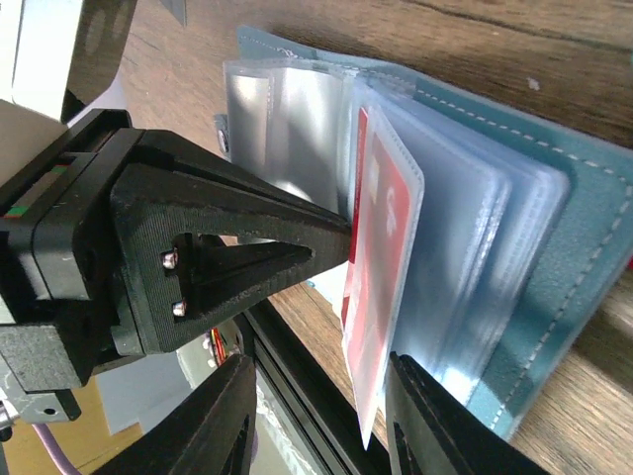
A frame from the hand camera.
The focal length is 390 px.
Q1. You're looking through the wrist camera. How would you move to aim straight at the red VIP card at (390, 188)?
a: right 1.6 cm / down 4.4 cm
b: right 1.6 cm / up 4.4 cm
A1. b

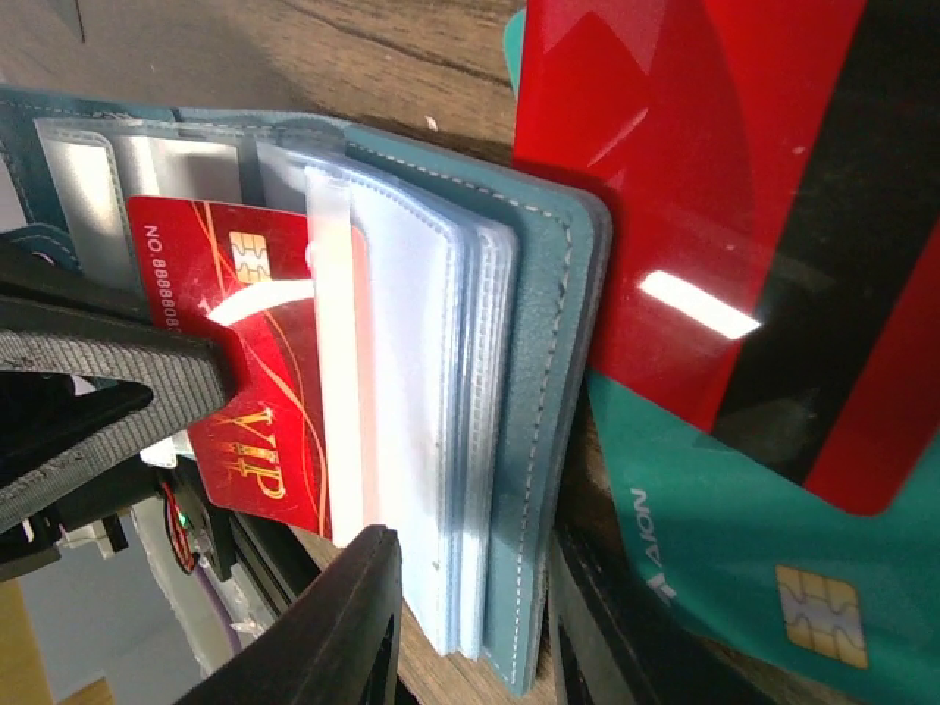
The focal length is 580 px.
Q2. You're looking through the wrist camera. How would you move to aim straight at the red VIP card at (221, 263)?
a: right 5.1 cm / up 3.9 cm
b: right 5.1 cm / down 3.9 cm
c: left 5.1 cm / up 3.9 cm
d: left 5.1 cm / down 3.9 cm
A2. c

